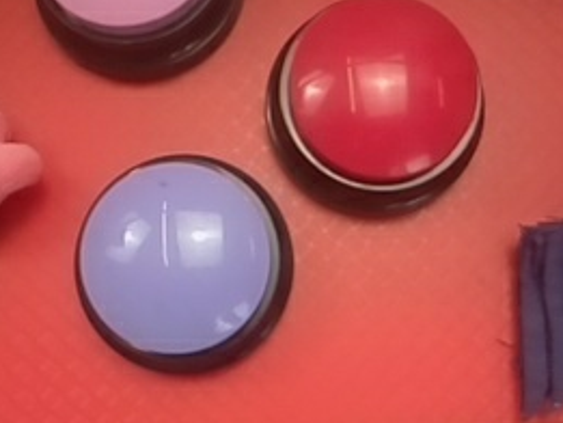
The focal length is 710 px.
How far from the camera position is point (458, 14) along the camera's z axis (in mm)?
316

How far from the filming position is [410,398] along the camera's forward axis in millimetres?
283

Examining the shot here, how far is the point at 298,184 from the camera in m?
0.30

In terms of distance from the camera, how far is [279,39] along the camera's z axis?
12.42 inches

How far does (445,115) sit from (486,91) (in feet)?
0.16

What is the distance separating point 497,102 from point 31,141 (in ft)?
0.65

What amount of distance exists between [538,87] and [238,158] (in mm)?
130

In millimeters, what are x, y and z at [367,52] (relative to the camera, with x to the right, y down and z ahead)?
(31, -58, 270)

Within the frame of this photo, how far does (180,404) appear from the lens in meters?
0.28

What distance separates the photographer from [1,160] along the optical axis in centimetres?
27.7

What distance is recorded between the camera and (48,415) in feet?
0.94

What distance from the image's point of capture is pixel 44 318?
0.29 meters

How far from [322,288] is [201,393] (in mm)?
66

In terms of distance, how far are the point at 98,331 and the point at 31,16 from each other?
143 millimetres

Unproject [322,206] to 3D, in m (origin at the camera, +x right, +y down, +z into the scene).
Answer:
(0.017, -0.003, 0.300)

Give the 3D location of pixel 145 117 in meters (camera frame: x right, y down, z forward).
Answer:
(-0.057, -0.040, 0.310)

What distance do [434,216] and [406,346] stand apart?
55 millimetres

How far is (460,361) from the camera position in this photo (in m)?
0.28
